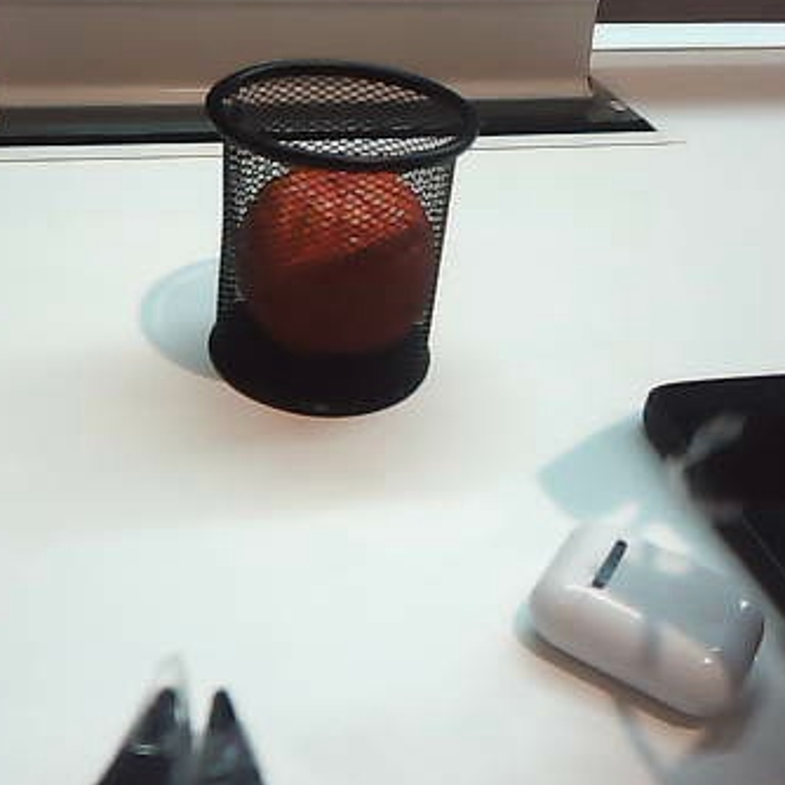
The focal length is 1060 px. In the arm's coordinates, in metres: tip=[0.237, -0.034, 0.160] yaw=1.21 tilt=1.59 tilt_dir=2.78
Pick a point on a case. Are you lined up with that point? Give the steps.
Case: at (647, 614)
Going straight down, the gripper lands: below the image
Gap right in the image ~ 0.101 m
Gap up in the image ~ 0.138 m
Image right, in the arm's axes = (cos(yaw), sin(yaw)) = (cos(1.21), sin(1.21)) = (0.353, 0.936)
Image up, in the arm's axes = (-sin(yaw), cos(yaw)) = (-0.936, 0.353)
Move = gap right * image right + gap up * image up = 0.101 * (0.353, 0.936) + 0.138 * (-0.936, 0.353) = (-0.094, 0.143) m
New position = tip + move = (0.237, -0.034) + (-0.094, 0.143) = (0.143, 0.109) m
Length of the move = sqrt((-0.094)**2 + 0.143**2) = 0.171 m
Lined up (within 0.02 m)? 0.171 >= 0.02, so no
